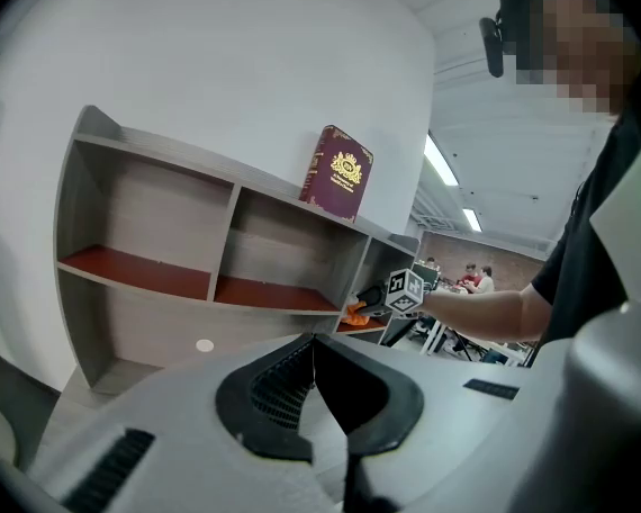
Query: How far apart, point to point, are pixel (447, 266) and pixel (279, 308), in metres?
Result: 5.302 m
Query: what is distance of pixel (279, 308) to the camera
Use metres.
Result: Around 0.335 m.
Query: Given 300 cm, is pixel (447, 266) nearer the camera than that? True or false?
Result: False.
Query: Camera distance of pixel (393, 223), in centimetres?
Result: Looks like 63.7 cm.
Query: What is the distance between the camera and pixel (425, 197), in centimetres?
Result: 328.1 cm.
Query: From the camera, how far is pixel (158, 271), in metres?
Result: I'd estimate 0.257 m.
